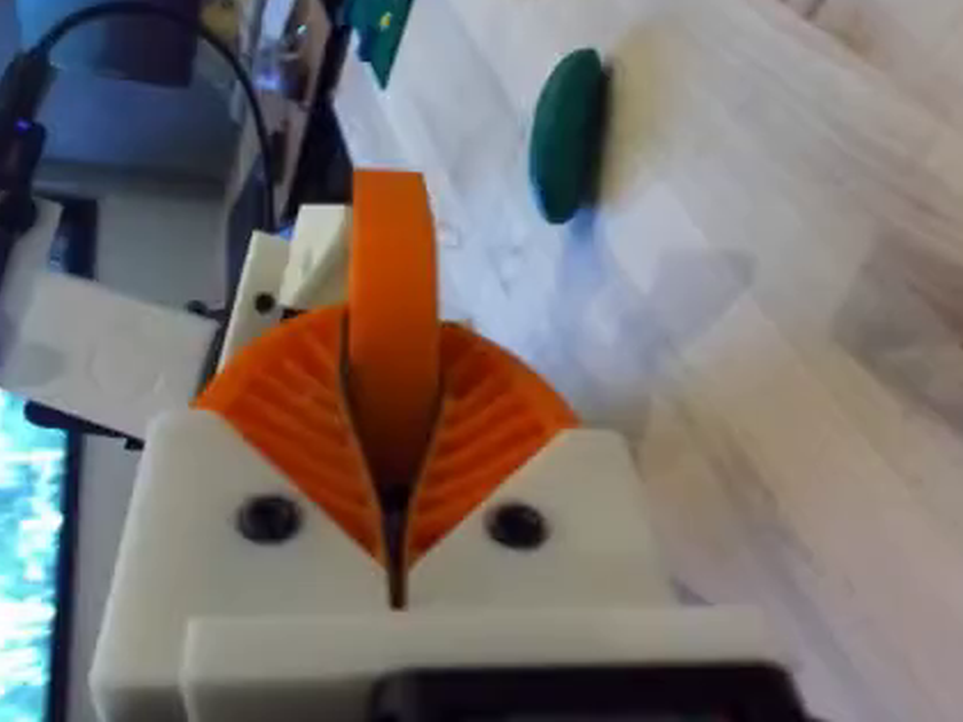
Prompt: I'd like the real length of the dark teal vegetable at pixel (569, 127), please.
A) 9 cm B) 7 cm
Response: A

Prompt: the dark teal vegetable at pixel (569, 127), width
A) 2 cm B) 7 cm C) 4 cm
Response: C

Prompt: Depth estimate for the dark teal vegetable at pixel (569, 127), please.
A) 95 cm B) 44 cm
Response: B

